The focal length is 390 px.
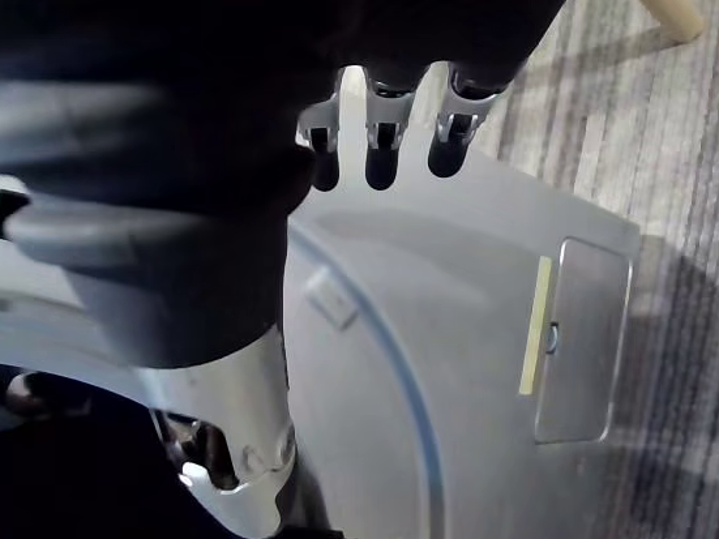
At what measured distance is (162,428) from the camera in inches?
3.10

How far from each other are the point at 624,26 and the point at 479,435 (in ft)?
1.974

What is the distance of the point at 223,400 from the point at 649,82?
0.661 metres

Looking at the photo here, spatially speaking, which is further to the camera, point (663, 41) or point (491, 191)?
point (663, 41)

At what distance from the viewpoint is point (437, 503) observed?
0.861 feet

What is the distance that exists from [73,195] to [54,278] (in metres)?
0.132

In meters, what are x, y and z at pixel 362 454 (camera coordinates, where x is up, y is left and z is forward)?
(-0.108, -0.001, 0.229)

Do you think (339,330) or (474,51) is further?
(339,330)

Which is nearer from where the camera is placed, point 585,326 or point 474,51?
point 474,51

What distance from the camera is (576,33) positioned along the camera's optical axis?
61.5 centimetres

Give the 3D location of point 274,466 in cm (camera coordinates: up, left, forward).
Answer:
(-4.8, 2.1, 9.4)

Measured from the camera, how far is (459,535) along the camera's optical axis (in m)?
0.275

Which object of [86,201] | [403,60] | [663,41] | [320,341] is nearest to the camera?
[86,201]

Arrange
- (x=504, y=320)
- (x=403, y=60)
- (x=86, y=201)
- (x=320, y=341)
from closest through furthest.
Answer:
(x=86, y=201) < (x=403, y=60) < (x=320, y=341) < (x=504, y=320)

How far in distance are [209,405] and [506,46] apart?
8.7 cm

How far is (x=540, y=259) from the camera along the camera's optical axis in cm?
33.3

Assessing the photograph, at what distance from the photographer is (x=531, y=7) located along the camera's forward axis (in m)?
0.065

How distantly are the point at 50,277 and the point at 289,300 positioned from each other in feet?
0.343

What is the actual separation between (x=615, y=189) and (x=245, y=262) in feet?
1.988

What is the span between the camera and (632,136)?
1.755 ft

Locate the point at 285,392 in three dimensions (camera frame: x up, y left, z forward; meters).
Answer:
(-0.029, 0.018, 0.092)

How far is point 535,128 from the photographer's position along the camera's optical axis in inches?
25.08

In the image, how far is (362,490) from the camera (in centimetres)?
22.9
